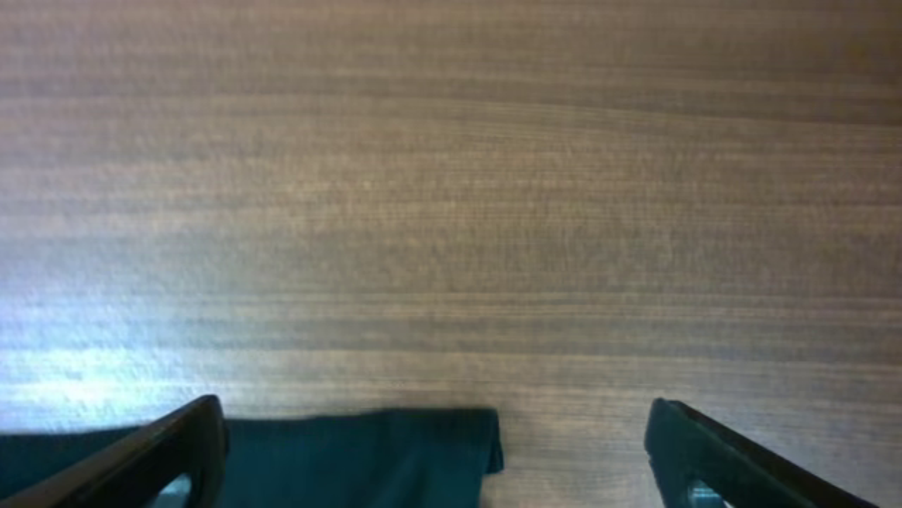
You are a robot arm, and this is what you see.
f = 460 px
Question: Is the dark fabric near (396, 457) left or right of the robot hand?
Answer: left

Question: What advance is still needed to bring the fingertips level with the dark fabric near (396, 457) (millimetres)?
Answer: ~54 mm

